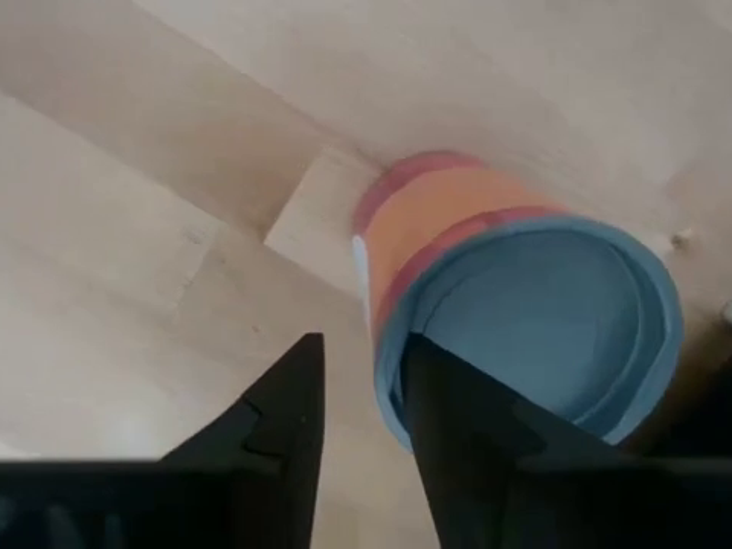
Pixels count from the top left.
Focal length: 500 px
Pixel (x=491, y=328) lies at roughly 11.3 centimetres from the camera.
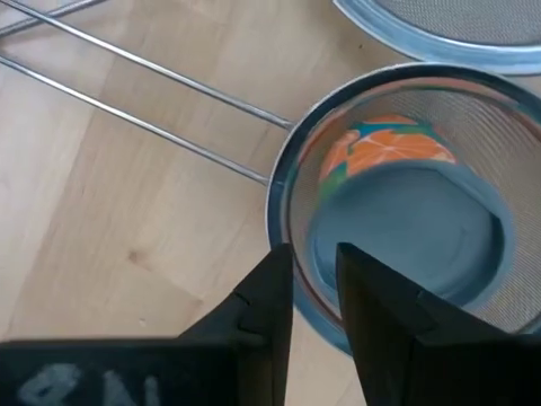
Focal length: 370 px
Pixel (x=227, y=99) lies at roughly 16.7 centimetres from the camera.
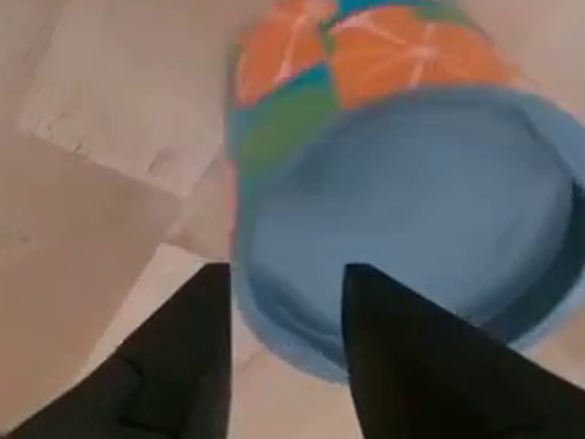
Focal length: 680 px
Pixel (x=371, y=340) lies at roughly 9.2 centimetres from the camera.
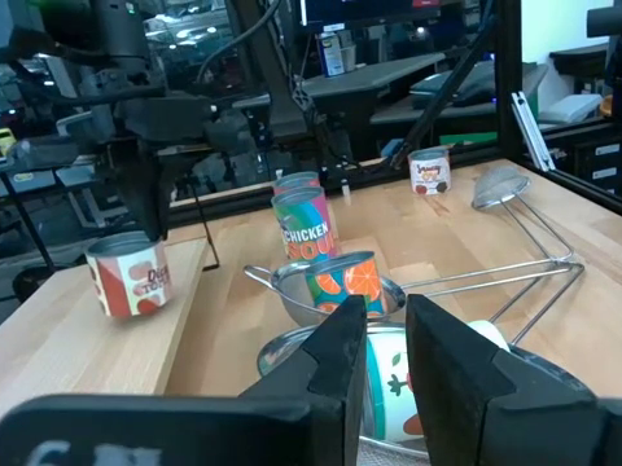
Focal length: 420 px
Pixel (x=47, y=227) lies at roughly 311.1 centimetres from the camera.
